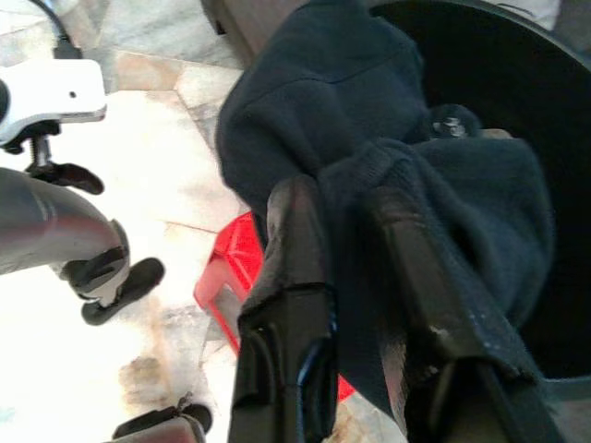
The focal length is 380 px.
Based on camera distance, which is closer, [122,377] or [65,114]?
[65,114]

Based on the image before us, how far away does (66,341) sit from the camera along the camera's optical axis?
755mm

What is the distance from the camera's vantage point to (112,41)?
1.036m

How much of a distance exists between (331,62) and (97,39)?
43.26 inches

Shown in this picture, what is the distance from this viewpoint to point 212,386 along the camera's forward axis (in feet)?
2.461

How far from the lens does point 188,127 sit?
0.959 m

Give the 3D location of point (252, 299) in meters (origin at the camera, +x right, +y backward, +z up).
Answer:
(-0.008, -0.064, -0.014)

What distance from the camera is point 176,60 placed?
1035mm

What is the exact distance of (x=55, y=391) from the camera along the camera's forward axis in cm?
72.8

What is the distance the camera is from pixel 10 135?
28.1 cm

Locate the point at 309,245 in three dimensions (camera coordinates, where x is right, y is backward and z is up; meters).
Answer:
(0.002, -0.068, -0.005)

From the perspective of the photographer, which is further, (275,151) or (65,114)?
(65,114)

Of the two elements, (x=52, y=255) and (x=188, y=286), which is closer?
(x=52, y=255)

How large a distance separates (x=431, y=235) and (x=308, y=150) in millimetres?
69

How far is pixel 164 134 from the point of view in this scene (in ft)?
3.100

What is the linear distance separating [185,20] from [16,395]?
3.316 feet

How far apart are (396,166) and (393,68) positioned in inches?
5.72
